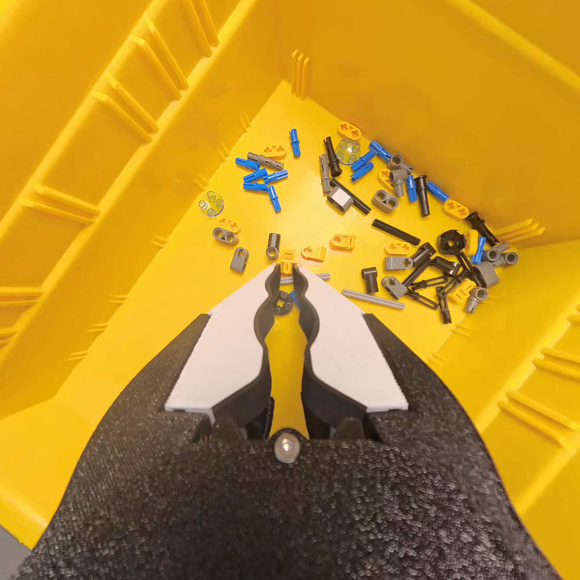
How far back from the lens is point (377, 129)? In cm, please.
Answer:
14.4 cm
Could you estimate how far point (167, 530) is from the camera? In cm, please.
Answer:
4.1 cm
What is the distance between the camera and point (328, 82)? In cm, please.
Answer:
13.8 cm
